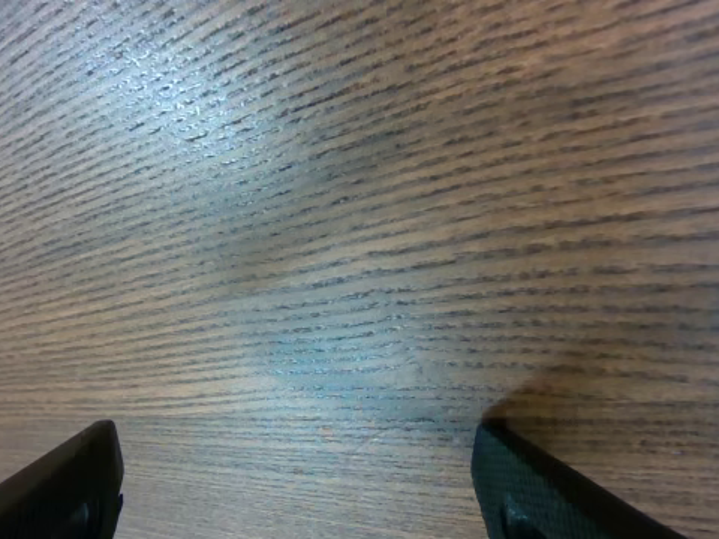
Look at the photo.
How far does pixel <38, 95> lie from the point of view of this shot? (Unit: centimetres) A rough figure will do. Close to 9 centimetres.
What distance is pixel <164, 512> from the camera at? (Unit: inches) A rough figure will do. Around 6 inches.
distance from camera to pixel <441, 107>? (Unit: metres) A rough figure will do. 0.07 metres or so.
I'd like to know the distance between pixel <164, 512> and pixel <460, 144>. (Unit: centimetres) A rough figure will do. Roughly 16 centimetres in a straight line.
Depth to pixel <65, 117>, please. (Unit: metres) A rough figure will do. It's 0.09 metres away.
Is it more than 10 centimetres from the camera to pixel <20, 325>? Yes
